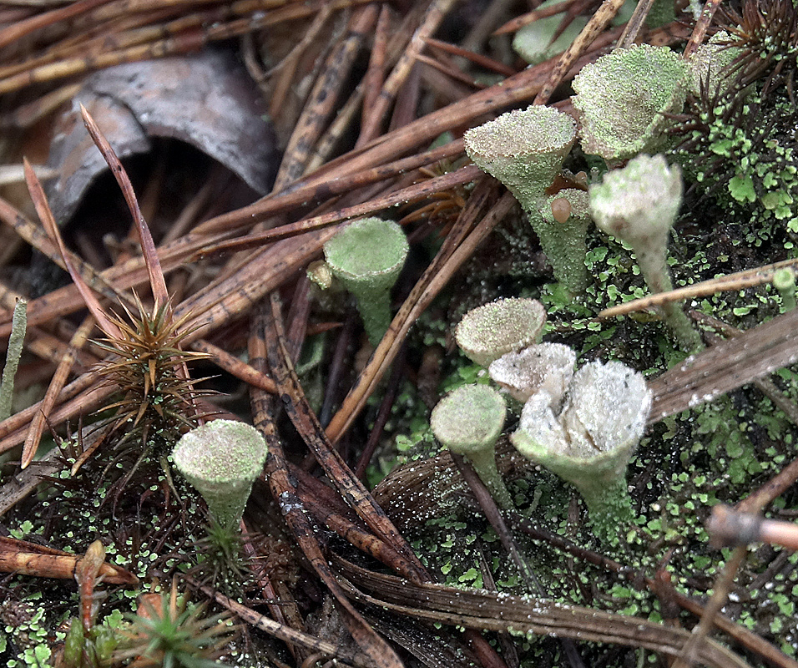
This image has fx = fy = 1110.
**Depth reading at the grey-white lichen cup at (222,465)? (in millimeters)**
About 76 mm.

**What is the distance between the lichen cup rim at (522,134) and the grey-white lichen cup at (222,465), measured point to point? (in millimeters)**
About 33 mm.

